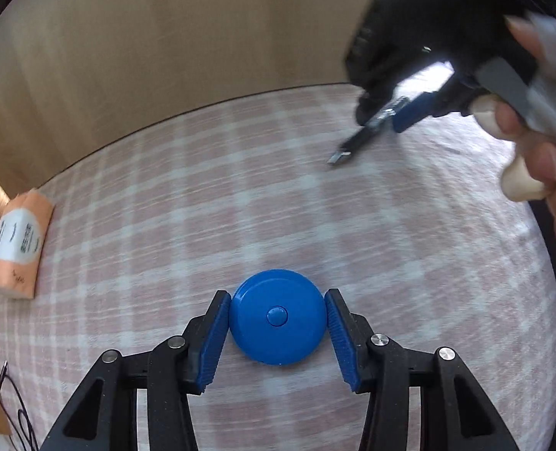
The distance between the lens and the spot at 454,143 is 19 cm.
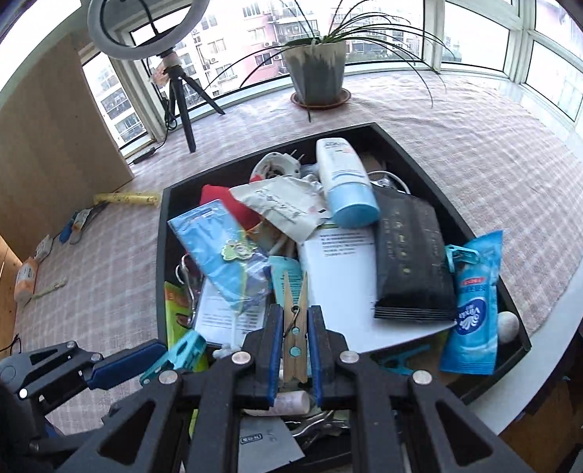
The distance between the lens and the spot at 293,364 is 11 cm.
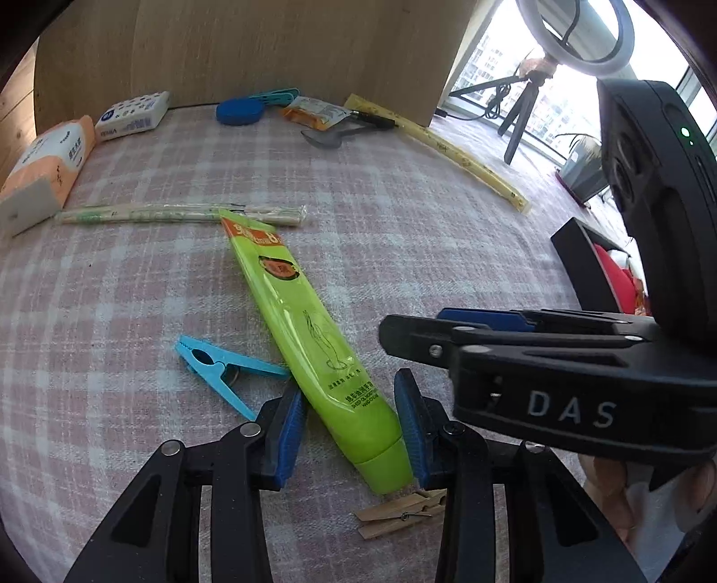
The distance between the lens and the spot at 334,493 is 10 cm.
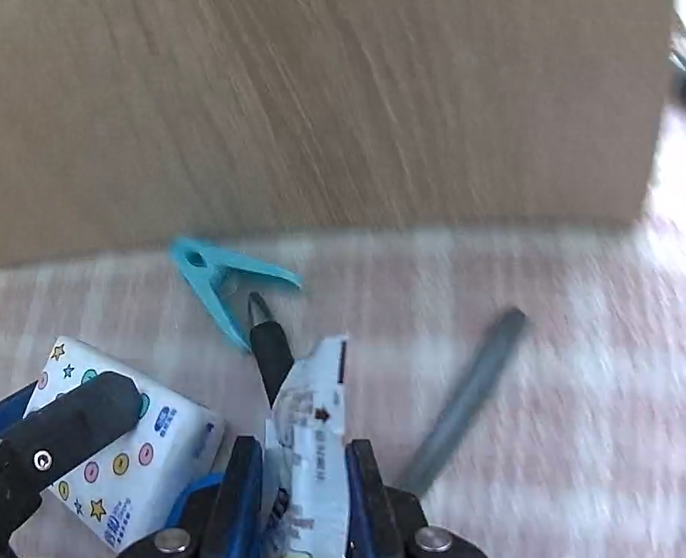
The distance between the lens and the spot at 465,177 is 13 cm.
